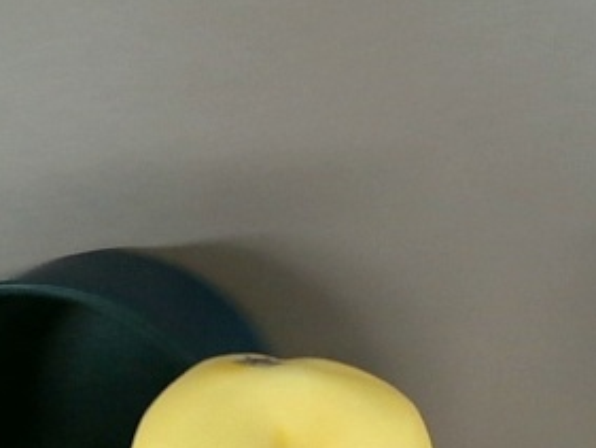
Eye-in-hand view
Q: Camera-to-surface at column 561, row 145 range in inches?
A: 13.2
Q: How far off is the surface at column 32, row 211 from whoever took this picture in inches?
A: 15.0
Q: How far away does the surface at column 493, row 285 sit from the point where this was shot in inches?
A: 13.8
Q: Say how far the surface at column 561, row 145 is from the surface at column 338, row 83. (in inches)
A: 3.8
Q: Depth reading at the surface at column 18, row 370 in inches?
A: 15.5
Q: What distance separates the surface at column 18, row 370 from the surface at column 32, row 211 in inches?
A: 3.0
